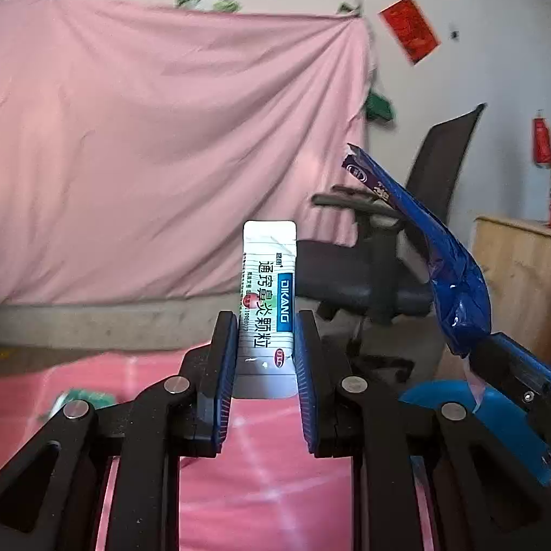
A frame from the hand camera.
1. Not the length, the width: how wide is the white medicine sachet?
2.0 cm.
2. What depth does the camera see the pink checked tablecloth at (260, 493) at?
20.5 cm.
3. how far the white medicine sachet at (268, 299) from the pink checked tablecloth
19.5 cm.
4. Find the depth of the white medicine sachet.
12.6 cm.
